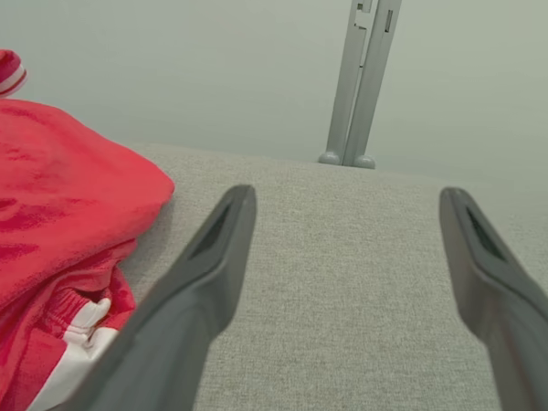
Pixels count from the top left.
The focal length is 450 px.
Question: So how far away from us is the point at <16, 184> in this picture (centimetres)? Roughly is fine. Number only.
Answer: 26

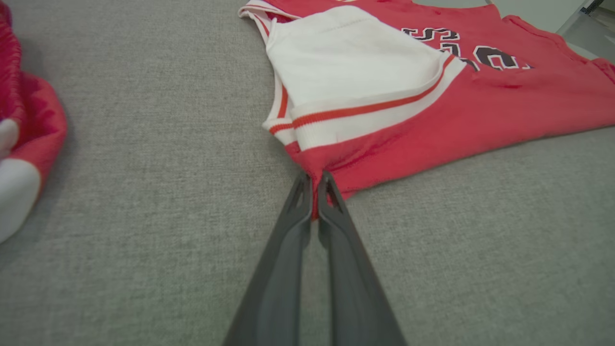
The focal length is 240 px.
Question: So how far away from us is the point at <420, 190> in this picture (centimetres)? Roughly is fine. Number only.
Answer: 13

